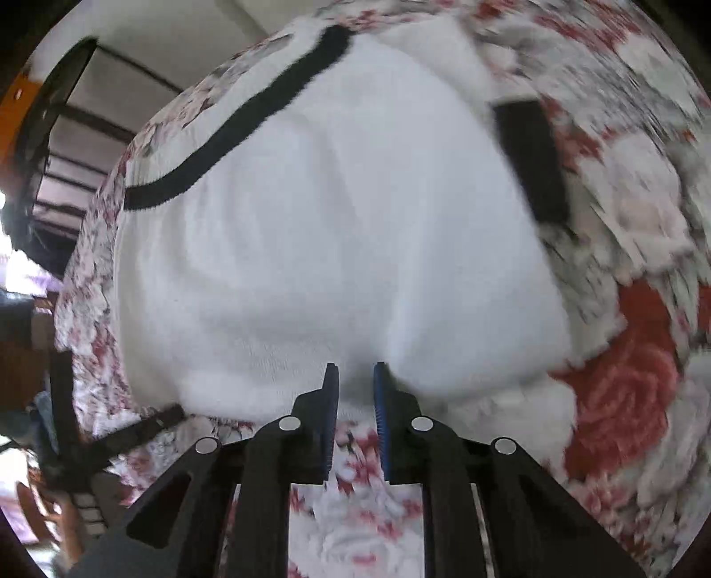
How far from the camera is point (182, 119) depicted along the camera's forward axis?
22.7 centimetres

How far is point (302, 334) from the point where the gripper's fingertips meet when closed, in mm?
35

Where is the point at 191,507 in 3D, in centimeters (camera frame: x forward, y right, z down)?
(4.1, -3.9, 4.9)

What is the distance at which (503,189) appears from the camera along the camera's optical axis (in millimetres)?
104

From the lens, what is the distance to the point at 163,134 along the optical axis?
0.798 ft

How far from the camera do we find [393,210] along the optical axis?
120 millimetres

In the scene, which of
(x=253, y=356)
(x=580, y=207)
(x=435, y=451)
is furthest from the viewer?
(x=253, y=356)

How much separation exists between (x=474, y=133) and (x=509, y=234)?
0.186 feet

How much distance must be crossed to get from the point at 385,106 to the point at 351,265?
0.309ft

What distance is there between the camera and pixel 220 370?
0.482 feet

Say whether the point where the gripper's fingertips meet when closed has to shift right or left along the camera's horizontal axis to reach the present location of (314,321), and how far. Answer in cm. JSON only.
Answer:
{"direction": "left", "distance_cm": 2.1}

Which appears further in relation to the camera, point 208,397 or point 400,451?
point 208,397

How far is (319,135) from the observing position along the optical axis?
0.440 feet

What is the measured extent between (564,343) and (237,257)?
6.89 inches

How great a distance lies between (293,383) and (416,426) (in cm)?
7.5

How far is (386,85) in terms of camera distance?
12.3 centimetres

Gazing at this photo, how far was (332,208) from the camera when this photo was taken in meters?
0.129

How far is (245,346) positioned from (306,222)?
0.075 m

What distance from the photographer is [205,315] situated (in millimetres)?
151

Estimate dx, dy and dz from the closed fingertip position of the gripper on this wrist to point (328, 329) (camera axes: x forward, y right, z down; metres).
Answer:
(0.000, -0.014, -0.023)

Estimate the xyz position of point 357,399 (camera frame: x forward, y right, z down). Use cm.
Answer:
(12.4, 0.1, 4.7)

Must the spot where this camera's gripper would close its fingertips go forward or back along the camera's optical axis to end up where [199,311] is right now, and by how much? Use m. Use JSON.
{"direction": "forward", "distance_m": 0.023}

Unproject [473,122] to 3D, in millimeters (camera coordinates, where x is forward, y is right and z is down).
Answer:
(109, 61, -94)

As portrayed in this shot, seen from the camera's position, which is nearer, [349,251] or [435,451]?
[435,451]

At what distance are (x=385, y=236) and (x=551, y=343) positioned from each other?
0.297ft

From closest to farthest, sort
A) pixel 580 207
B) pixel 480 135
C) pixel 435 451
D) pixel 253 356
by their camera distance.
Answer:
pixel 435 451, pixel 580 207, pixel 480 135, pixel 253 356

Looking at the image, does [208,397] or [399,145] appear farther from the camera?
[208,397]
